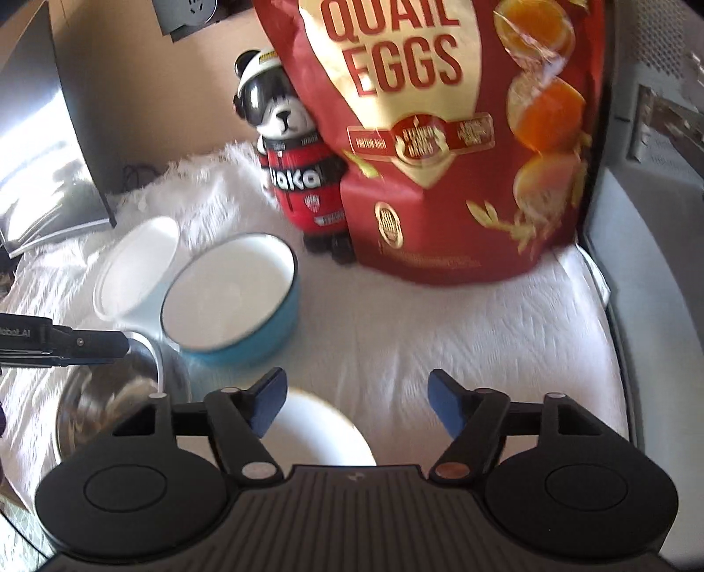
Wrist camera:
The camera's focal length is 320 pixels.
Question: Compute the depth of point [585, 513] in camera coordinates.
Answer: It's roughly 0.037 metres from the lens.

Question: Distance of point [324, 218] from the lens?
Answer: Depth: 0.313 metres.

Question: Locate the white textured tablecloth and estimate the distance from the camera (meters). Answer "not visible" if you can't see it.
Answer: [440, 334], 0.288 metres

